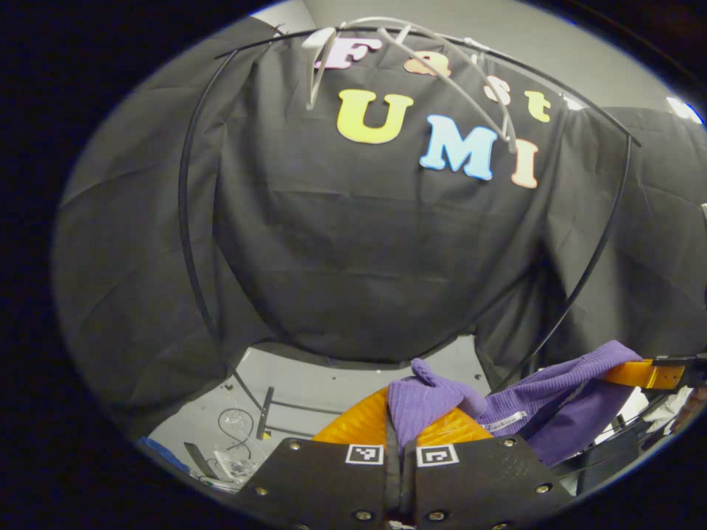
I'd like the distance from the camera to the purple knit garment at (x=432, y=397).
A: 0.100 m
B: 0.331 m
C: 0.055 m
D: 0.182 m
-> A
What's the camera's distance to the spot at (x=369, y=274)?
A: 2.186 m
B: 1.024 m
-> B
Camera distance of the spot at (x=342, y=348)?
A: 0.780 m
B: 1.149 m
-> B
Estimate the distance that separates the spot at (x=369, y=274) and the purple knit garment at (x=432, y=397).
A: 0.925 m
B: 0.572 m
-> A
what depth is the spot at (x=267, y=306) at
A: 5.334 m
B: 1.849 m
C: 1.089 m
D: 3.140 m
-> C
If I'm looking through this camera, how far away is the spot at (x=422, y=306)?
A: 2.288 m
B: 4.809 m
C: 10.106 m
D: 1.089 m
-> D
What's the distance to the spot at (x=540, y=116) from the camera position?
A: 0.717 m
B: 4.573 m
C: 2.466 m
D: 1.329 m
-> A
